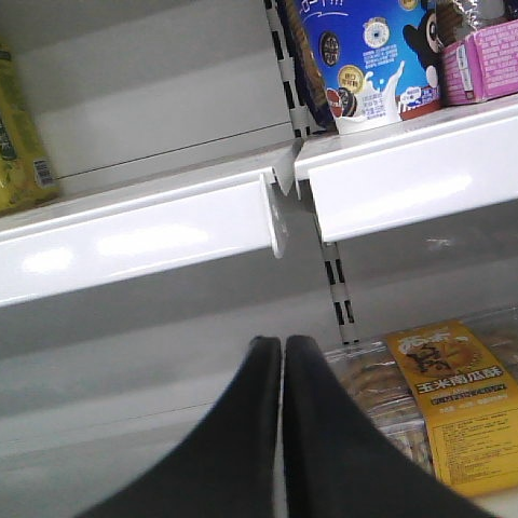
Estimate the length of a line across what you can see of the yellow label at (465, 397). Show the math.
True span ≈ 14.9 cm
Endpoints: (438, 323), (500, 488)
Apparent span = √((500 − 438)² + (488 − 323)²) = 176 px
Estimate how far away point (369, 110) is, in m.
0.312
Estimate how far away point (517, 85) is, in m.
0.269
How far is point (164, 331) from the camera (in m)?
0.613
